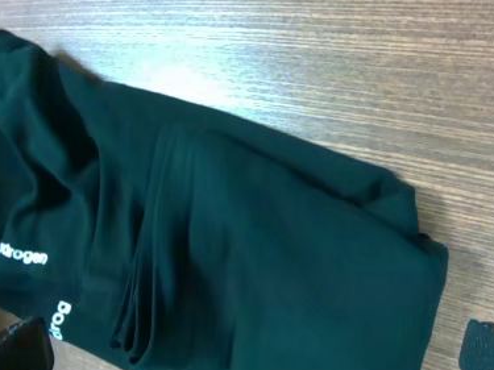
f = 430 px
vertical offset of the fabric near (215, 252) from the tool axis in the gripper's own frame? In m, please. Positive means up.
-0.075
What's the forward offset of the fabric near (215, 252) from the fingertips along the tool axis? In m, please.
0.148
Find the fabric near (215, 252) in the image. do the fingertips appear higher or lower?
lower
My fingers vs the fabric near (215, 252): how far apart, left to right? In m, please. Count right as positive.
-0.032
